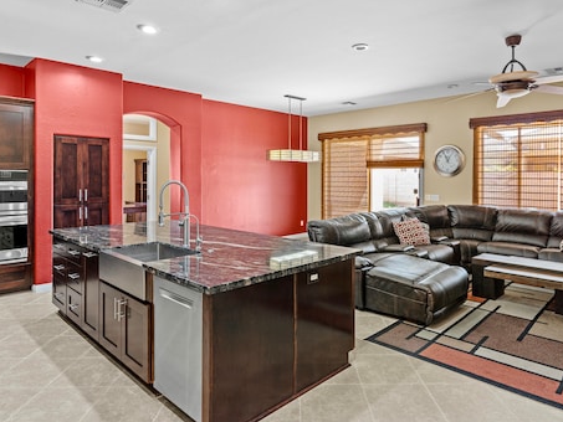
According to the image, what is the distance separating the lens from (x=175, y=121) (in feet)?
21.0

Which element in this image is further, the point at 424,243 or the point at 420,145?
the point at 420,145

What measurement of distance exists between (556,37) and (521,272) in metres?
2.40

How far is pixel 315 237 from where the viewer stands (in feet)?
15.4

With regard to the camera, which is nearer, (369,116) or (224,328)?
(224,328)

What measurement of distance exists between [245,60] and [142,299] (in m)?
3.27

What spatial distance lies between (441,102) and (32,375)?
6.69m

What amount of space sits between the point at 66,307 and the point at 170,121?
3.58 metres

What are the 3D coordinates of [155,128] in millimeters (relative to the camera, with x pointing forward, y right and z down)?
(8120, -2542, -1692)

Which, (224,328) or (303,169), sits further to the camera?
(303,169)

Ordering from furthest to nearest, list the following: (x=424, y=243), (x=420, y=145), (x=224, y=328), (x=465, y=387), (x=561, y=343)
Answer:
(x=420, y=145) → (x=424, y=243) → (x=561, y=343) → (x=465, y=387) → (x=224, y=328)

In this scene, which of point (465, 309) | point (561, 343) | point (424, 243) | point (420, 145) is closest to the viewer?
point (561, 343)

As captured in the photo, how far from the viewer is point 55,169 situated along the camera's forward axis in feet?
16.0

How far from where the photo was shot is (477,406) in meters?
2.44

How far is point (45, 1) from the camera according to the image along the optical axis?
3.21 m

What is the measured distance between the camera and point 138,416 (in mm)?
2419

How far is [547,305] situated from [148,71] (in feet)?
18.3

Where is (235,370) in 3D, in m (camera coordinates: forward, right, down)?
(2.16, -0.24, 0.84)

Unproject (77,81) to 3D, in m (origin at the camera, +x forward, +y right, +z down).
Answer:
(5.00, -2.54, -1.63)

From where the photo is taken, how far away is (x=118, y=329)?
2821mm

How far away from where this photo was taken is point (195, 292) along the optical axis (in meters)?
2.10

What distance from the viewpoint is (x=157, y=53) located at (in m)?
4.54

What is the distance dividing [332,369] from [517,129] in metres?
5.18
